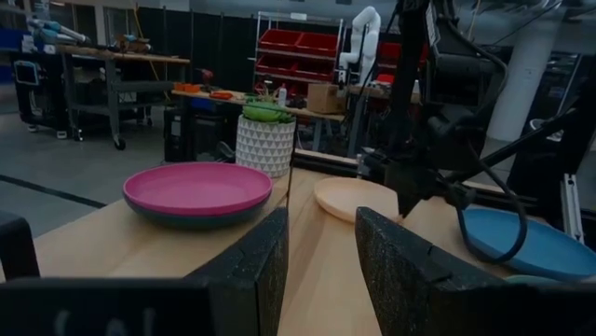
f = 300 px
Which side of the frame should the magenta plate at (198, 189) be slid toward to align with the gripper?
Right.
Does the dark teal plate at (191, 221) have to shift right to be in line with the gripper, which stays put? Return a boolean.
True
Would going 100 mm forward take the gripper's fingertips beyond the dark teal plate at (191, 221)? Return a boolean.
False
